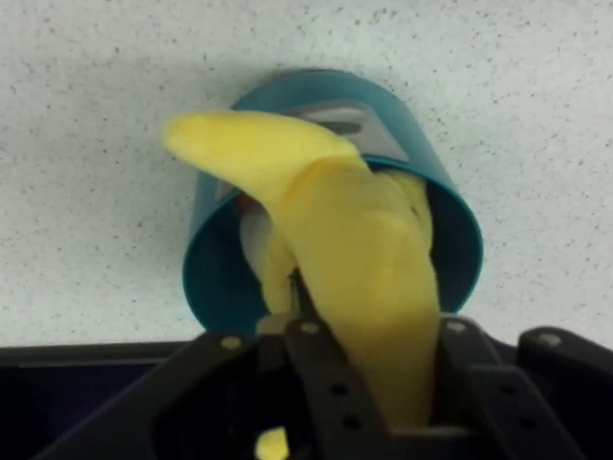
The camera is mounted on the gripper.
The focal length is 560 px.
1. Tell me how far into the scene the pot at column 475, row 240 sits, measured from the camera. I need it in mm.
206 millimeters.
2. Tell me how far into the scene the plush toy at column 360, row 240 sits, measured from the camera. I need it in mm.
145 millimeters.
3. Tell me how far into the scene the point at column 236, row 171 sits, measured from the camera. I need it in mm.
172 millimeters.
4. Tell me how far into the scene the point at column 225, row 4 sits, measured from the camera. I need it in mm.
224 millimeters.
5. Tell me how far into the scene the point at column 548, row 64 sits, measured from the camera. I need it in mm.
256 millimeters.
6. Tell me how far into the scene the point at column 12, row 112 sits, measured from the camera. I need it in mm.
243 millimeters.
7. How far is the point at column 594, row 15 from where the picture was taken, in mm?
245 millimeters.
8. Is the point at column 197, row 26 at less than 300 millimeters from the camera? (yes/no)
Yes.
